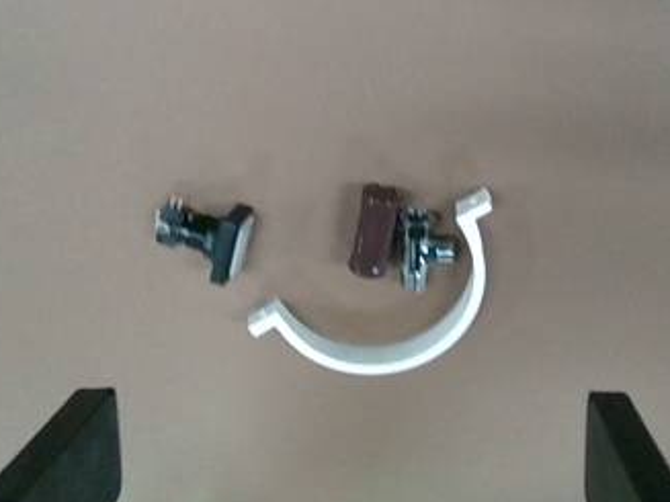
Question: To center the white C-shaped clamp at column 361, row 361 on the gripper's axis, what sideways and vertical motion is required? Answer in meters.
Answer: Go 0.021 m to the left and 0.144 m down.

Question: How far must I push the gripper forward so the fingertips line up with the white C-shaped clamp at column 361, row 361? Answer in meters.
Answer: Something like 0.420 m.

